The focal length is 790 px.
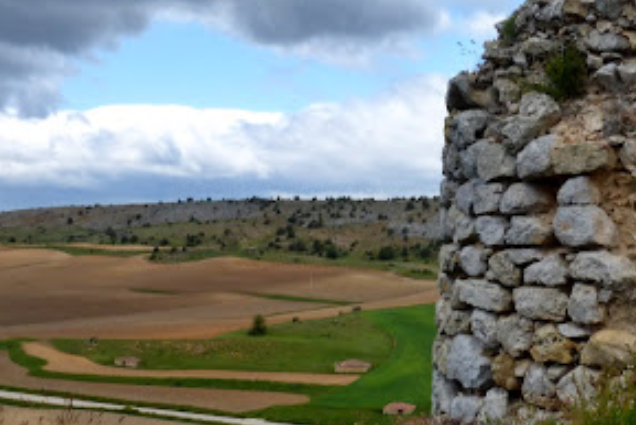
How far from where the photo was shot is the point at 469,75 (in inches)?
404

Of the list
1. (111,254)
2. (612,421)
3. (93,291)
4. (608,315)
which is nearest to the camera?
(612,421)

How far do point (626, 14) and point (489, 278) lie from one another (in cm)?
343

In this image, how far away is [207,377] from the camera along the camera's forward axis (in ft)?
119

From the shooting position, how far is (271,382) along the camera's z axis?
34888 millimetres

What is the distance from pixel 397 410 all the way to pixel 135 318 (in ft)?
90.2

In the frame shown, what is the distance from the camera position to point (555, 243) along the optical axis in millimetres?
8648

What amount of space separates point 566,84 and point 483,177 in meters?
1.43

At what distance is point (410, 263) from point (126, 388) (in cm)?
4117

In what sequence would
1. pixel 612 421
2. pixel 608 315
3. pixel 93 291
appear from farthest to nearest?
pixel 93 291 → pixel 608 315 → pixel 612 421

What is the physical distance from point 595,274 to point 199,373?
3135 centimetres

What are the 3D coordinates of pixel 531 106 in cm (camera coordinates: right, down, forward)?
(248, -122, 916)

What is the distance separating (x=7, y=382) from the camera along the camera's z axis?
3530cm

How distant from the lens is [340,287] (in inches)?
2357

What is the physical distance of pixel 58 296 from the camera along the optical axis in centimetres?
5301

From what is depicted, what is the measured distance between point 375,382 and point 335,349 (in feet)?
20.3

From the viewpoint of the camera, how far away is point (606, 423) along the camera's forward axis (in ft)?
22.0

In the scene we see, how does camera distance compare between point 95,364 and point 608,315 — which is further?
point 95,364

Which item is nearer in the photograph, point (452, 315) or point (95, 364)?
point (452, 315)

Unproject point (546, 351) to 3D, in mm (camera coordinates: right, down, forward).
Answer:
(2436, 1480, 8268)

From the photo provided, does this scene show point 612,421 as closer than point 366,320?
Yes

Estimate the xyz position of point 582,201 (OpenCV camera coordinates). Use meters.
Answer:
(2.84, -0.11, 8.40)

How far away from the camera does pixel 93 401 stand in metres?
32.5
